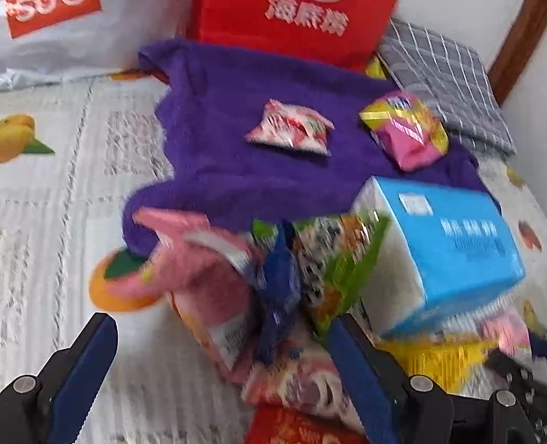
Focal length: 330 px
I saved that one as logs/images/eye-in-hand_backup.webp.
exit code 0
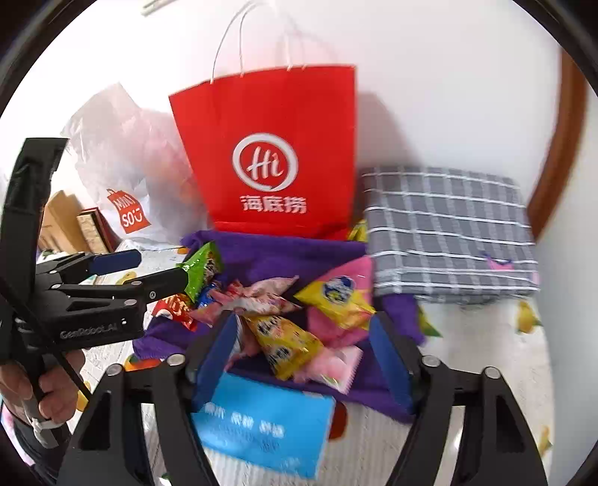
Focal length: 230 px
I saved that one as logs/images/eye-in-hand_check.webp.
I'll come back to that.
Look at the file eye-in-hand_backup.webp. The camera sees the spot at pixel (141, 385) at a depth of 13.8 centimeters.
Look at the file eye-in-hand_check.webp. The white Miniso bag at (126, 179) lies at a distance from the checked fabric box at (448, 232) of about 49.9 centimeters.
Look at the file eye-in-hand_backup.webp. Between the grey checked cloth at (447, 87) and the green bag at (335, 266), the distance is 44.2 centimeters.
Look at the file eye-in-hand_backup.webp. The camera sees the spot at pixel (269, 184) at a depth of 19.7 centimeters.
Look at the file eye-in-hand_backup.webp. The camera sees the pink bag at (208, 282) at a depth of 13.8 centimeters.
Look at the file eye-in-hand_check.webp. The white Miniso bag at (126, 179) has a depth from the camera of 25.6 centimeters.
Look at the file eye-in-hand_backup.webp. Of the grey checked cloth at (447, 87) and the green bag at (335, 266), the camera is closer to the green bag.
